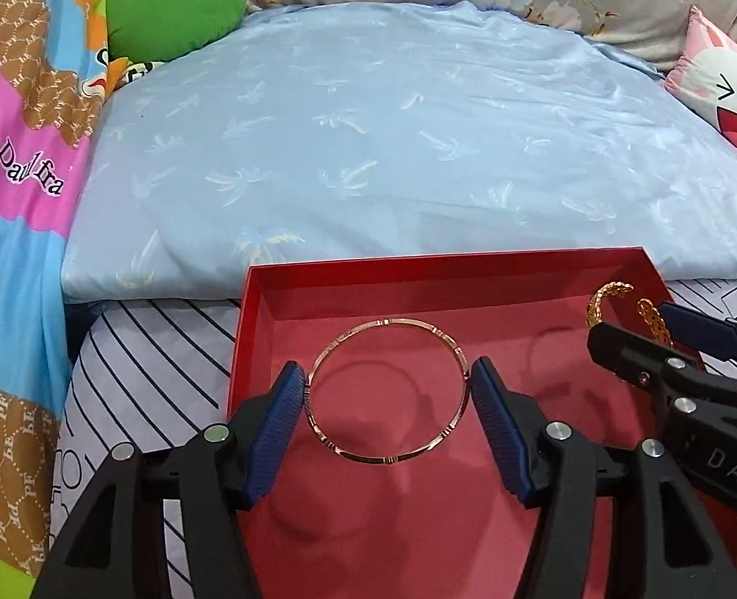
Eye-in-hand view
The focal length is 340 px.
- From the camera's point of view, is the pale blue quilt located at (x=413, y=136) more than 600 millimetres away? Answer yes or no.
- no
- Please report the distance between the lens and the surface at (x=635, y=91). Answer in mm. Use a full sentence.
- Relative to the camera, the surface at (x=635, y=91) sits at a depth of 438 millimetres.
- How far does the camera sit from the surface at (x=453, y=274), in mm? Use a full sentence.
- The distance from the camera to the surface at (x=453, y=274) comes out to 175 millimetres.
